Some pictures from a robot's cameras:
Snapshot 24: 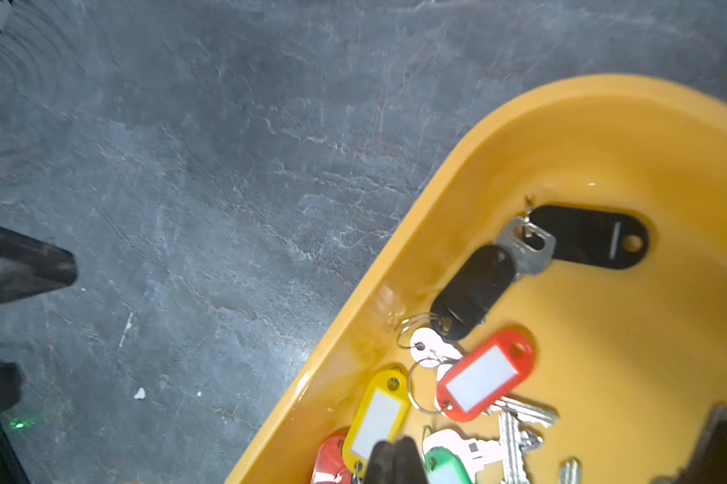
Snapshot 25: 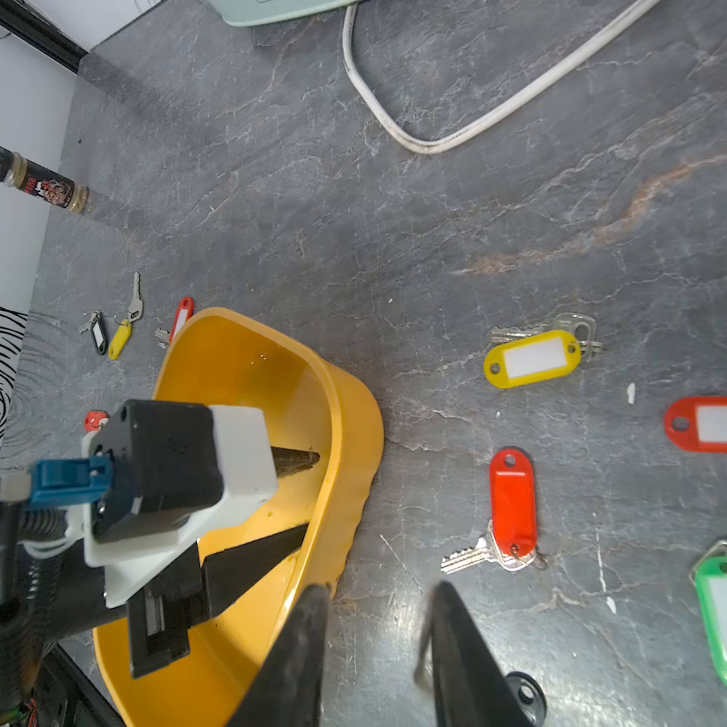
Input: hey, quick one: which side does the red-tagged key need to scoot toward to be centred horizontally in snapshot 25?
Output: left
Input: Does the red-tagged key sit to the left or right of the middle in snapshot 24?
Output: right
